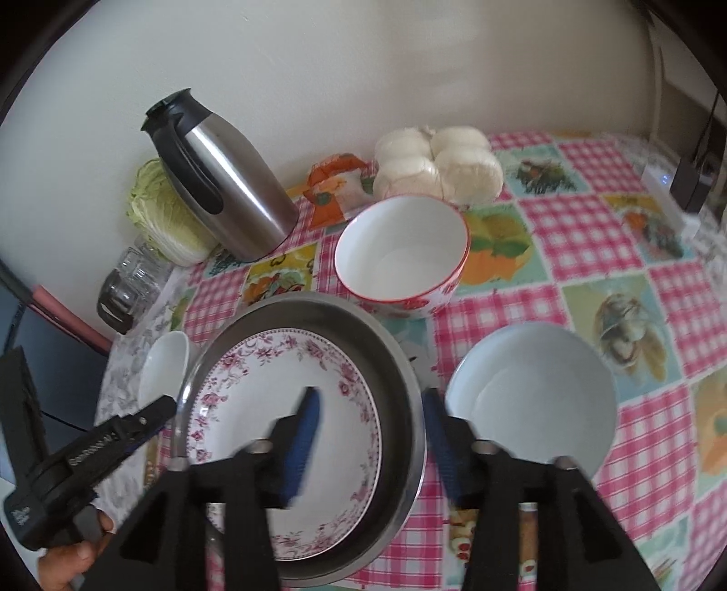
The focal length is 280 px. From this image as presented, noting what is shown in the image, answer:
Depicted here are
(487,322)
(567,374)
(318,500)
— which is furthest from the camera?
(487,322)

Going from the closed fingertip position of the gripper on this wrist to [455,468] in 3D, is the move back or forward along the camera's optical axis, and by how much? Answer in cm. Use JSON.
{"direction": "back", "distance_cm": 5.7}

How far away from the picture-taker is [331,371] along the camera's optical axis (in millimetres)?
207

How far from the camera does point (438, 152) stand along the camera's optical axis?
267mm

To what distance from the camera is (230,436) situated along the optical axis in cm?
21.9

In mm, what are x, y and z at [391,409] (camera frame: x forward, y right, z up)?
(163, 14, -54)

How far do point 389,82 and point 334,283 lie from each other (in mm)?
340

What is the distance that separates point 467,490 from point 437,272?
0.21 meters

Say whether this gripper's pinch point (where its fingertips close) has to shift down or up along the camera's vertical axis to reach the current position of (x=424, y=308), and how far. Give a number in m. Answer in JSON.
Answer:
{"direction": "up", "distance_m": 0.045}

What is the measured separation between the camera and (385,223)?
255 millimetres

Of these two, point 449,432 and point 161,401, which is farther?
point 161,401

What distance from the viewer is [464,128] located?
26.1 centimetres

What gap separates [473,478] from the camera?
0.222 feet

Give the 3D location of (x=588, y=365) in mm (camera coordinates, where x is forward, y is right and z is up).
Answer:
(136, 140, -29)

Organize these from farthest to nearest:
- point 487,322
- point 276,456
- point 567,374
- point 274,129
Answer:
point 274,129
point 487,322
point 567,374
point 276,456

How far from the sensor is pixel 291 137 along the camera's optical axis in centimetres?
40.0

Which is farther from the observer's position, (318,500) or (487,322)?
(487,322)

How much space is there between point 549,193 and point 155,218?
0.56 m

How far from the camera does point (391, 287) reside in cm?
26.2

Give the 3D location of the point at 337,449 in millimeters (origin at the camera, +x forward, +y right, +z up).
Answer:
(188, -22, -94)

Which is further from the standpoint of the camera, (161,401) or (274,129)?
(274,129)

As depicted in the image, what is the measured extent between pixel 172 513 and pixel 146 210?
1.449ft

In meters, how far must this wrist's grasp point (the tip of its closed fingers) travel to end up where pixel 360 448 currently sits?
0.07

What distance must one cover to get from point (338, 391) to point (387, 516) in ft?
0.33

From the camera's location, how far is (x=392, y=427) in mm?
158

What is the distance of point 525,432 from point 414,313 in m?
0.12

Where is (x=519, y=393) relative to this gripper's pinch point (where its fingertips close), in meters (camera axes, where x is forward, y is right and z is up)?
(0.037, 0.102, -0.013)
